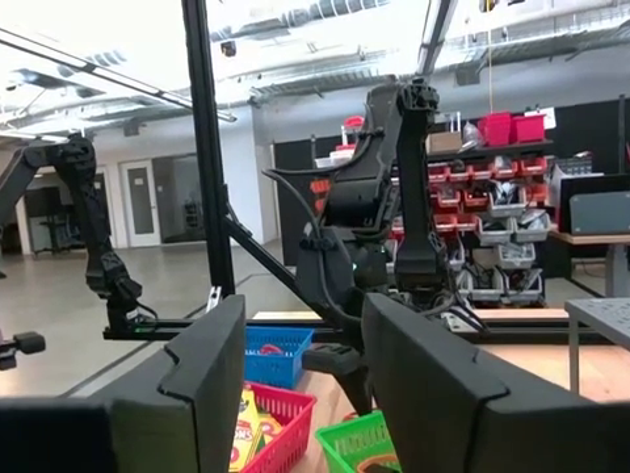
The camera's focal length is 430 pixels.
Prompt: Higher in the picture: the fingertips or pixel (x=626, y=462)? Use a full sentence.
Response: The fingertips are higher in the picture.

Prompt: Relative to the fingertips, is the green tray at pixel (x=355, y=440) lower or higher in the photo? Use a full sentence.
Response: In the photo, the green tray at pixel (x=355, y=440) appears lower than the fingertips.

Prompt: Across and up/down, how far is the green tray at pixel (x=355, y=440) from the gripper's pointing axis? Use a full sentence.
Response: The sideways and vertical offset from the gripper's axis to the green tray at pixel (x=355, y=440) is 7.5 centimetres to the right and 25.6 centimetres down.

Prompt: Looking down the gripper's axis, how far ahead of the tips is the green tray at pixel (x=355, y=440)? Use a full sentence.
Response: Ignoring sideways offset, the green tray at pixel (x=355, y=440) is ahead of the fingertips along the tool axis by 20.5 centimetres.

